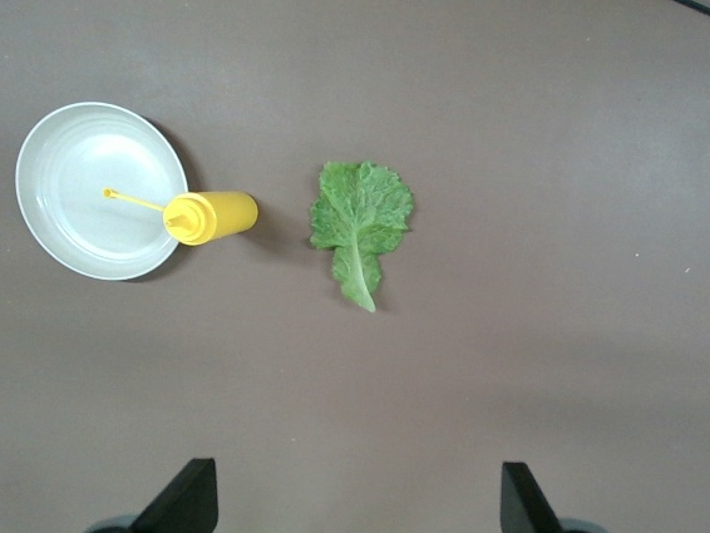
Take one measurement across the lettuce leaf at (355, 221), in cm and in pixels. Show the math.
Actual size ≈ 13.8 cm
Edges: (333, 275), (379, 165)
Apparent size = √((379 − 333)² + (275 − 165)²) = 119 px
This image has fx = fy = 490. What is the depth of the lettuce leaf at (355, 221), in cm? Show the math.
Depth = focal length × actual size ÷ apparent size = 490 × 13.8 ÷ 119 = 56.8 cm
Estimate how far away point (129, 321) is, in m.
0.608
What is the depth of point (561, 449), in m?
0.632
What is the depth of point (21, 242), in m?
0.589
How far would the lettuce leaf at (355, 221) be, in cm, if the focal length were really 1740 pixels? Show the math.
Depth = focal length × actual size ÷ apparent size = 1740 × 13.8 ÷ 119 = 201.8 cm
